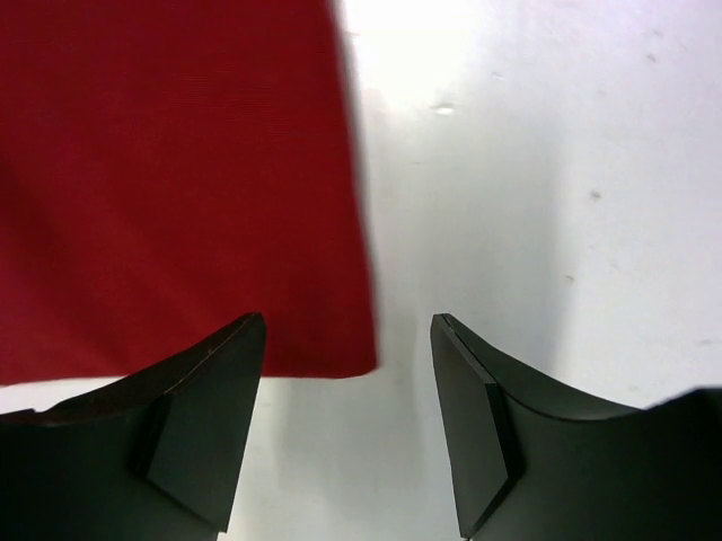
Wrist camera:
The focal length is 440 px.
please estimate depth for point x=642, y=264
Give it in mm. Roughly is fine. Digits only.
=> 159
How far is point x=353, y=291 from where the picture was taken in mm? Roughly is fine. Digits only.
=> 172
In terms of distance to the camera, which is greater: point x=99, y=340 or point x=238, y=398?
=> point x=99, y=340
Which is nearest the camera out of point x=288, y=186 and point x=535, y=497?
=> point x=535, y=497
